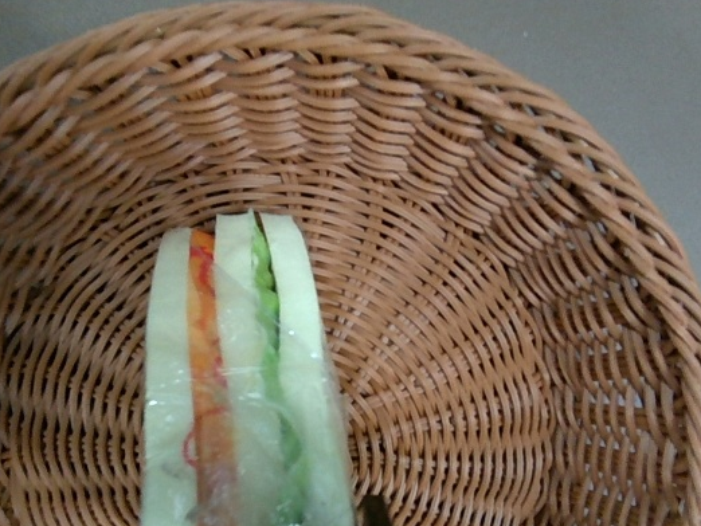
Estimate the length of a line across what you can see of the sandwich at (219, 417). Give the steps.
Actual size ≈ 5.1 cm
Opposite edges: (144, 417), (343, 417)
Size in the image = 343 - 144 = 199 px
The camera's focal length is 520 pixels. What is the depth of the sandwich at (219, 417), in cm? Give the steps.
Distance from the camera = focal length · actual size / size in the image = 520 · 5.1 / 199 = 13.3 cm
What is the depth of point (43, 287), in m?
0.189
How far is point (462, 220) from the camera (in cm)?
19.4
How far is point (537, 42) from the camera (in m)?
0.208
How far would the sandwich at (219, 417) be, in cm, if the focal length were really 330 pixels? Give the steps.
Distance from the camera = focal length · actual size / size in the image = 330 · 5.1 / 199 = 8.5 cm
